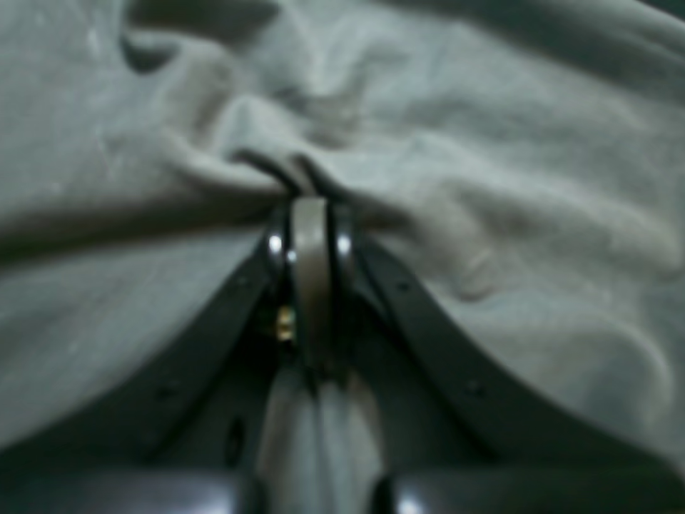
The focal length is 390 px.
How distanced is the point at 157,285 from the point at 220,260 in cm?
2.0

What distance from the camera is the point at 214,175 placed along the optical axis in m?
0.116

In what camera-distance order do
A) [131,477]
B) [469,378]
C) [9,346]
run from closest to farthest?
[131,477] → [469,378] → [9,346]

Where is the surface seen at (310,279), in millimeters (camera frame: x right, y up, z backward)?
(-8, -5, -94)

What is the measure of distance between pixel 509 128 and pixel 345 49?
60 mm

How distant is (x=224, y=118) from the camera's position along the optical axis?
124 millimetres

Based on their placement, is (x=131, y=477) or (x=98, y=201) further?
(x=98, y=201)

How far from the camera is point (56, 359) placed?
112 millimetres

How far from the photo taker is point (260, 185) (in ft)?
0.390

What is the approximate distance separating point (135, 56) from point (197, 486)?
13.0cm

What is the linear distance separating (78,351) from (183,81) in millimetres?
88

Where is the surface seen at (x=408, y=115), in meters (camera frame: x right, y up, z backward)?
(0.022, 0.047, -0.131)

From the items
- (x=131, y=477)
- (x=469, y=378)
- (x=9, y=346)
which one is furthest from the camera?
(x=9, y=346)

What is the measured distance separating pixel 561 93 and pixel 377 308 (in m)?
0.111

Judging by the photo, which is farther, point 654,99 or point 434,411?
point 654,99

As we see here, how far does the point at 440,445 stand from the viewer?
6.1cm

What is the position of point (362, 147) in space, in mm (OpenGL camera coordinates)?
(6, 35, -127)

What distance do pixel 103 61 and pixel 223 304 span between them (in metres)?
0.099

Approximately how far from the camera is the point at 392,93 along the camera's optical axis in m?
0.131

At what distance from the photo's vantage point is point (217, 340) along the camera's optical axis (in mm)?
67

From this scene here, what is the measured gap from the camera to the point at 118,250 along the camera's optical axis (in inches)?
4.62

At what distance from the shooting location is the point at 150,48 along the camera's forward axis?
0.396 ft

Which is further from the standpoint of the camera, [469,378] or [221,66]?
[221,66]
